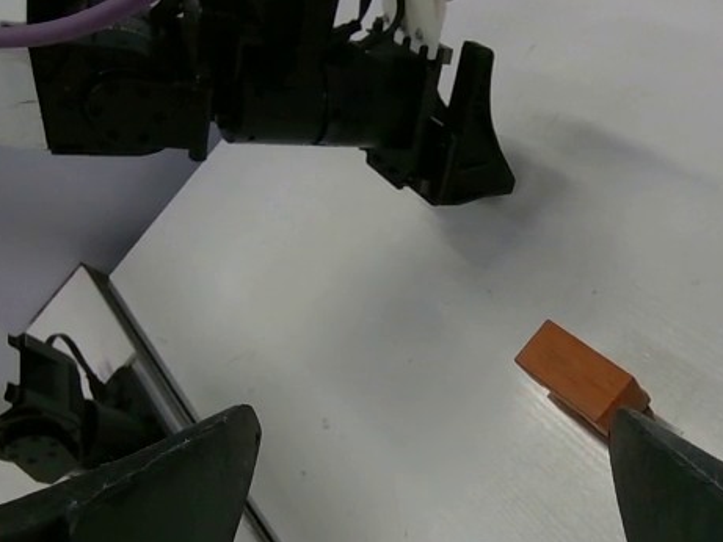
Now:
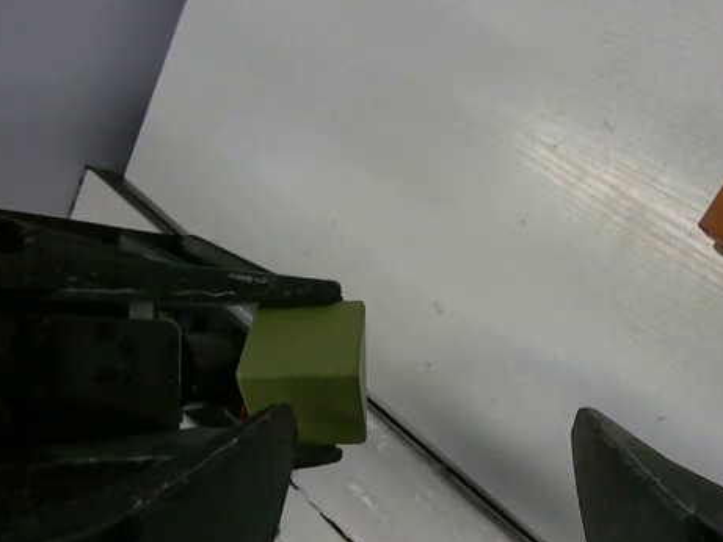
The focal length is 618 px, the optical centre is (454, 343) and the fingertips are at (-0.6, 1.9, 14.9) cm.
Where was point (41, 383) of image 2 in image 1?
out of view
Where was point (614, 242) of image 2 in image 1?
[476, 385]
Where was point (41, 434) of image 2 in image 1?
out of view
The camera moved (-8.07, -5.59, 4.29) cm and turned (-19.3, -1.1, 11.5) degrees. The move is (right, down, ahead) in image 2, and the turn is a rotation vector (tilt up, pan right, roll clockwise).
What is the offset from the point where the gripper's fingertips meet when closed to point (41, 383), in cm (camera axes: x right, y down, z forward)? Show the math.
In image 1: out of view, so can't triangulate
Depth by eye ≈ 18.0 cm
Right of the camera ≈ -12.2 cm
Down from the camera ≈ 1.2 cm
Offset = (right, down, depth) - fingertips = (-12.2, 1.2, 18.0) - (-0.6, 1.9, 14.9) = (-11.6, -0.7, 3.1) cm
Would closing now pinch that exact spot? no
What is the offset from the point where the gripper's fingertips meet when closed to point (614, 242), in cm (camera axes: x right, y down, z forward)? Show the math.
In image 1: (476, 385)
Lens distortion: small
Without the rotation = (476, 385) rotated by (19.3, 1.1, -11.5) degrees = (476, 167)
Shift in x = 476 - 614 = -138 px
Pixels from centre = 476 - 454 = 22 px
Depth = (focal length * move right - pixels from centre * move ahead) / shift = (618 * (-8.07) - 22 * 4.29) / (-138) = (-4987.26 - 94.38) / (-138) = -5081.64 / (-138) = 36.8 cm
Right of the camera = (x - centre x) * depth / focal length = (614 - 454) * 36.8 / 618 = 9.5 cm
Down from the camera = (y - centre y) * depth / focal length = (242 - 343) * 36.8 / 618 = -6.0 cm
Offset = (right, down, depth) - fingertips = (9.5, -6.0, 36.8) - (-0.6, 1.9, 14.9) = (10.1, -7.9, 21.9) cm
Would closing now pinch that exact spot? no
